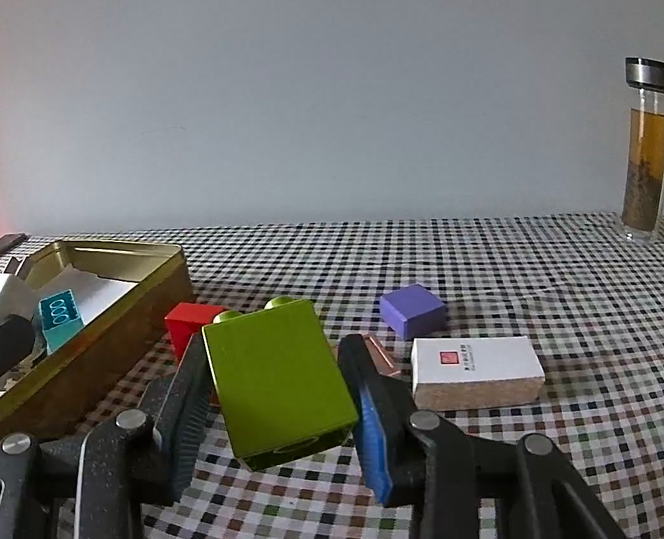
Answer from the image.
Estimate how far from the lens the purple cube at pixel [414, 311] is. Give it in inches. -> approx. 10.7 inches
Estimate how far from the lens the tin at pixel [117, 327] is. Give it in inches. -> approx. 9.3 inches
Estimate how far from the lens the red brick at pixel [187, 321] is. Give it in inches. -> approx. 7.8 inches
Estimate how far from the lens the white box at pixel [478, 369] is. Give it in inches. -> approx. 8.0 inches
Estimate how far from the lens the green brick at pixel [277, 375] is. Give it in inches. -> approx. 3.6 inches
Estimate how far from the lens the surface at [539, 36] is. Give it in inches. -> approx. 14.4 inches
